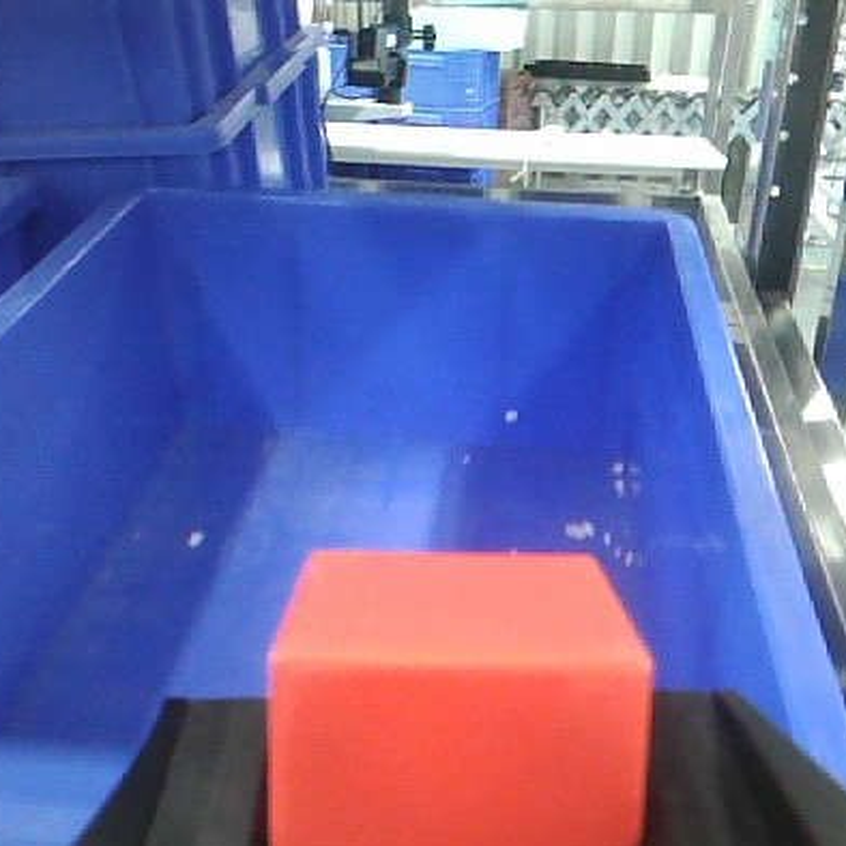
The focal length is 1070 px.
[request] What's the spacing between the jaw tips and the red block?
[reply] 0.03 metres
